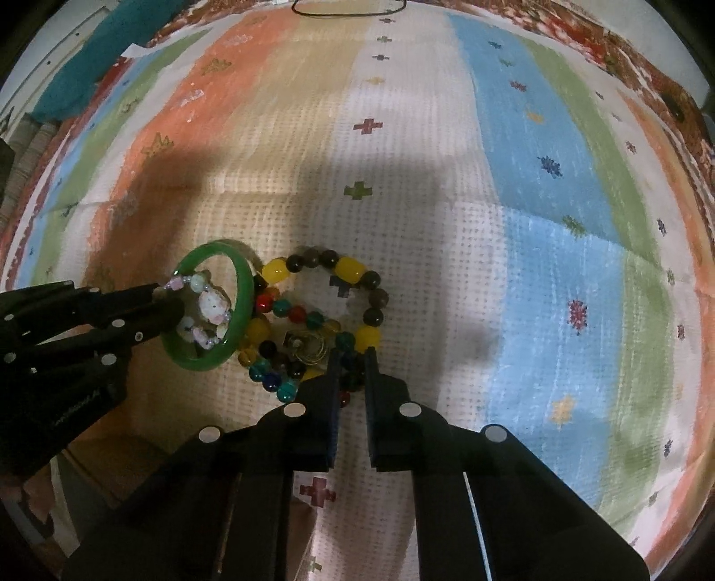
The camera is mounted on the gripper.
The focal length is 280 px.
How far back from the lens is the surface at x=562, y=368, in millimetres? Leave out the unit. 120
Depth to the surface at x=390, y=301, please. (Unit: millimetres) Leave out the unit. 134
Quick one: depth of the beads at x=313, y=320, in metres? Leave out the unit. 0.132
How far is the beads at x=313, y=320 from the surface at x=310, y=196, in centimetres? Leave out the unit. 7.1
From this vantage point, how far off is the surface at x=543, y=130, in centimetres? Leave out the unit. 16.3
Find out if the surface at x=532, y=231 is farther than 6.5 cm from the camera yes
